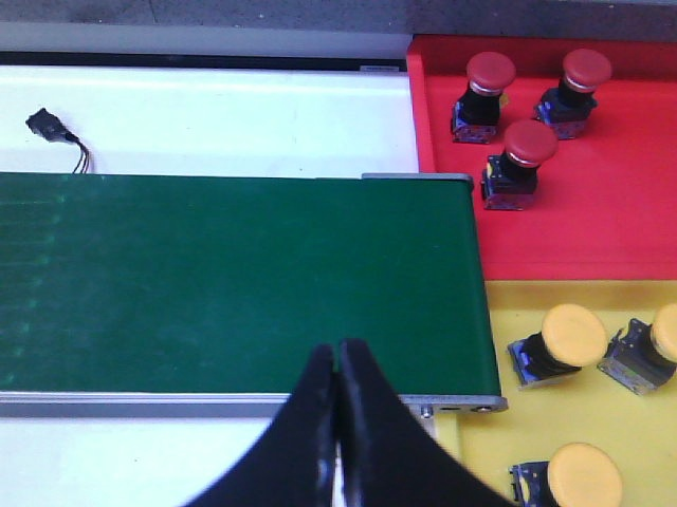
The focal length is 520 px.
### A vertical line starts at the photo's centre and slides sideways. To reach a side edge without ever crossing the yellow button near (584, 477), which way should it slide, left or right?
left

### Say the red tray near (600, 221) is blown leftward. Does it drift toward the middle or the edge of the image?
the middle

